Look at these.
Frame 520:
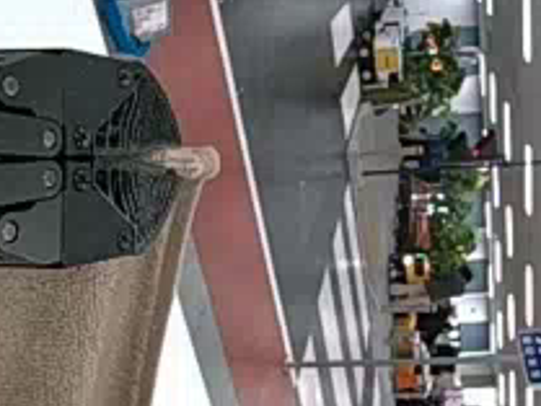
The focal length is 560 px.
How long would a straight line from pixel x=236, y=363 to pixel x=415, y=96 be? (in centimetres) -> approx 675 centimeters
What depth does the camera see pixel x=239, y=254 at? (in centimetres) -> Looks like 322 centimeters.
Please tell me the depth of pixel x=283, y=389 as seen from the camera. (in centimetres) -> Pixel x=283, y=389 sits about 386 centimeters away.
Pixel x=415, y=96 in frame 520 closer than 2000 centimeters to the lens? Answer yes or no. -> yes
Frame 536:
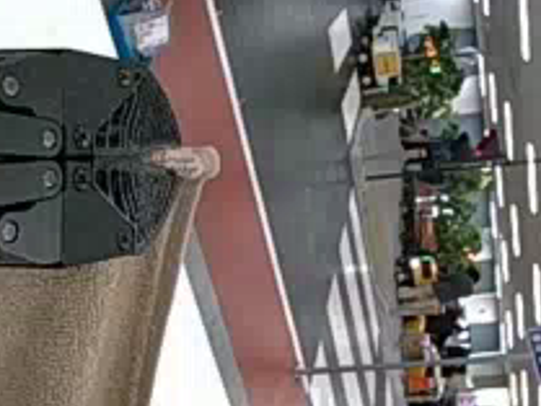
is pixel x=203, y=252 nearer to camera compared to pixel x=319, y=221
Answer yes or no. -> yes
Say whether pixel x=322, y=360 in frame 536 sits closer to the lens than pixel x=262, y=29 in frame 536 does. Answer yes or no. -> no
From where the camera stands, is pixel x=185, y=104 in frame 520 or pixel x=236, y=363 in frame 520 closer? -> Pixel x=185, y=104 in frame 520 is in front.
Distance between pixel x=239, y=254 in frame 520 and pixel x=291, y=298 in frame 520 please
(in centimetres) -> Roughly 110 centimeters in a straight line.
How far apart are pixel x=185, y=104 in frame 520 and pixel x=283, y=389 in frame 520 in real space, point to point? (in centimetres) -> ~213 centimeters
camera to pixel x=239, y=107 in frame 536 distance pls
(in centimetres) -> I'd estimate 335 centimeters.
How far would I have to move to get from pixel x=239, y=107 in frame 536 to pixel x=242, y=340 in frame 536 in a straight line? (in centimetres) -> Somewhere around 131 centimeters.
